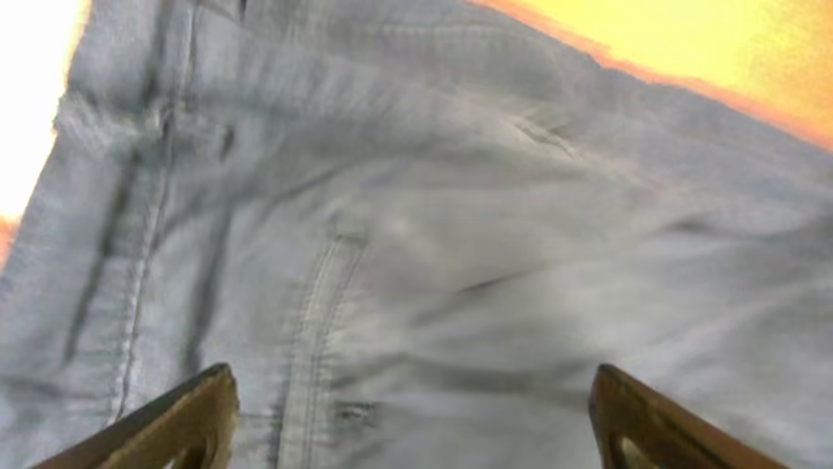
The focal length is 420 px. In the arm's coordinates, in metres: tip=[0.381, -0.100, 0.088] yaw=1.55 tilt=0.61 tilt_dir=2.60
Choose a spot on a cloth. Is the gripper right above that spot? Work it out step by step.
Cloth: pixel (383, 207)
Going straight down, the gripper lands at: (340, 322)
Offset right in the image ~ 0.019 m
Offset up in the image ~ 0.053 m
Image right, in the arm's axes = (cos(yaw), sin(yaw)) = (cos(1.55), sin(1.55)) = (0.021, 1.000)
Image up, in the arm's axes = (-sin(yaw), cos(yaw)) = (-1.000, 0.021)
Move = offset right * image right + offset up * image up = 0.019 * (0.021, 1.000) + 0.053 * (-1.000, 0.021) = (-0.053, 0.020) m
New position = tip + move = (0.381, -0.100) + (-0.053, 0.020) = (0.328, -0.080) m
Distance to move = sqrt((-0.053)**2 + 0.020**2) = 0.057 m
Lined up (within 0.02 m)? 0.057 >= 0.02, so no
